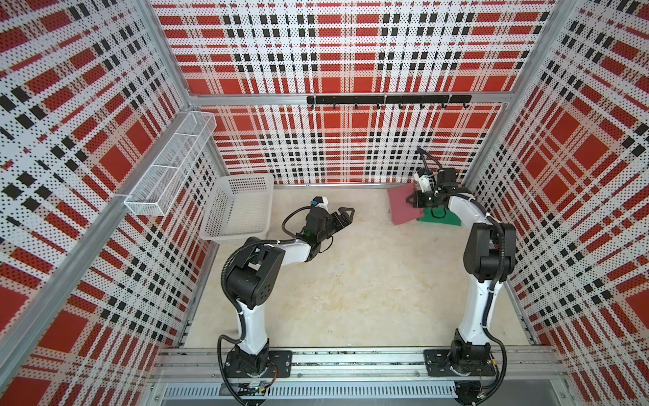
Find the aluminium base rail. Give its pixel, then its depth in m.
(209, 363), 0.764 m
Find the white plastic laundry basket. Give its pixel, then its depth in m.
(239, 206), 1.159 m
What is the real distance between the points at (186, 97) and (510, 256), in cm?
111.9
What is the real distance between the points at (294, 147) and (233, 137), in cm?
26.0
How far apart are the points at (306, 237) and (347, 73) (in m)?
0.580
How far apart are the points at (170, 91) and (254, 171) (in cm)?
45.5
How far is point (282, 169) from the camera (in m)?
1.224
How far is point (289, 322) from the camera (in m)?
0.838
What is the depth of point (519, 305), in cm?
91.4
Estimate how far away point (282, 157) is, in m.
1.159
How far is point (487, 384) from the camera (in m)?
0.723
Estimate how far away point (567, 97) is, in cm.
72.1
